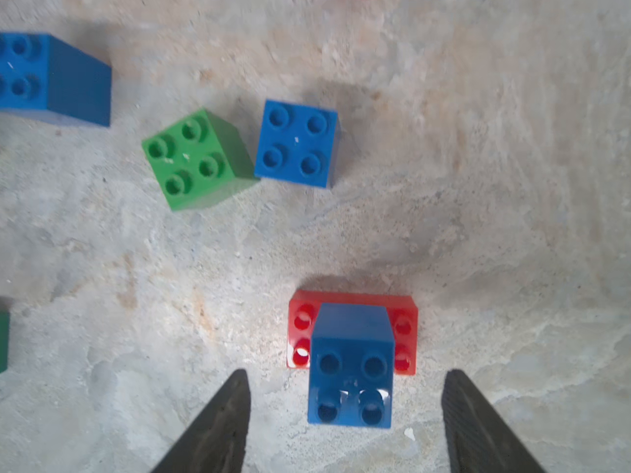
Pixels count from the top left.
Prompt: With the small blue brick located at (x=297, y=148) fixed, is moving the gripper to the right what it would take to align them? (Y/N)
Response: N

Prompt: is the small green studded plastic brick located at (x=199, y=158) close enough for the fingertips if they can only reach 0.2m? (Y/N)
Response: Y

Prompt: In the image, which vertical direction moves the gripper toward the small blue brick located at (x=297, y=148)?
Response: up

